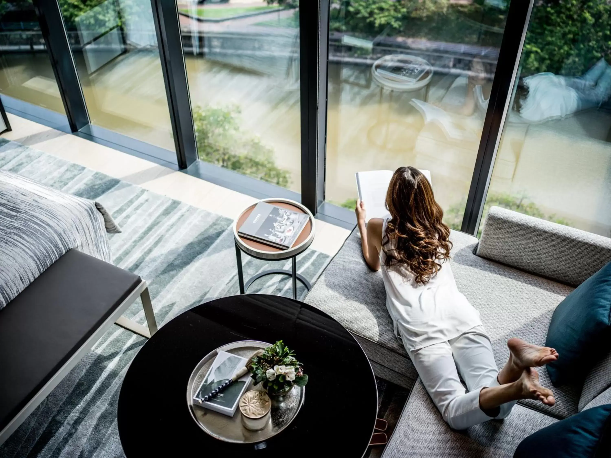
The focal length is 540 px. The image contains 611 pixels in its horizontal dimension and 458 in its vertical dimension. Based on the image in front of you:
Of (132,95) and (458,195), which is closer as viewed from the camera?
(458,195)

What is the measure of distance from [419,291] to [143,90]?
261 cm

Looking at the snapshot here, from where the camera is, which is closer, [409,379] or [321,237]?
[409,379]

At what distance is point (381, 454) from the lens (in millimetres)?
2146

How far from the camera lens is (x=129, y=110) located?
410cm

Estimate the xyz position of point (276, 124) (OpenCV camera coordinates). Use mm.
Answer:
(-183, -669, 3477)

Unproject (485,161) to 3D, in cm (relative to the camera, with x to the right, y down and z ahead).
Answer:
(95, -36, 286)

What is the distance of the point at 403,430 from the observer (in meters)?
1.97

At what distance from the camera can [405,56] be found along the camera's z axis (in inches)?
109

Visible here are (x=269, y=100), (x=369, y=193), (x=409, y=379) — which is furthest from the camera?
(x=269, y=100)

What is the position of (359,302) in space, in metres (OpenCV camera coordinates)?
(0.24, 0.33, 2.43)

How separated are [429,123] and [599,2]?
0.95 meters

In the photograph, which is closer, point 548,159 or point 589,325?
point 589,325

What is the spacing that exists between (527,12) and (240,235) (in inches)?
63.8

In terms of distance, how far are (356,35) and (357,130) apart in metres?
0.56

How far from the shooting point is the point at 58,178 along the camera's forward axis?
3.86 metres

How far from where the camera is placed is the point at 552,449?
1.65 m

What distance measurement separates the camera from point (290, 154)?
11.7ft

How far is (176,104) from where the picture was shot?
3.67 meters

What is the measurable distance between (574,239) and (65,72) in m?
3.66

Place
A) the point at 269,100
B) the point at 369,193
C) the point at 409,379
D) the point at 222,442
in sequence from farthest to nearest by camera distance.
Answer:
the point at 269,100 > the point at 369,193 > the point at 409,379 > the point at 222,442

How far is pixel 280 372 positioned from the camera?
5.95 ft

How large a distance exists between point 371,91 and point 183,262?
1.48m
